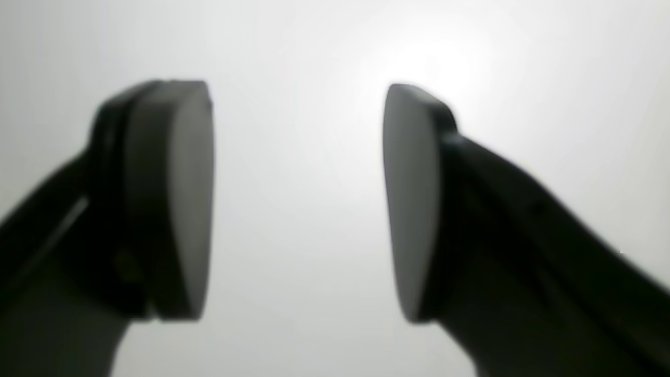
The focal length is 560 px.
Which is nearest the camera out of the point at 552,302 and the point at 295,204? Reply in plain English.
That would be the point at 552,302.
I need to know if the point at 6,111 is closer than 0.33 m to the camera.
Yes.
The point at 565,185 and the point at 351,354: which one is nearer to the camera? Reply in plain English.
It looks like the point at 351,354 is nearer.
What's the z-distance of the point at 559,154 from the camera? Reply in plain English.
Around 0.388 m.
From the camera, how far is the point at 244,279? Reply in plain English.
Approximately 0.282 m.
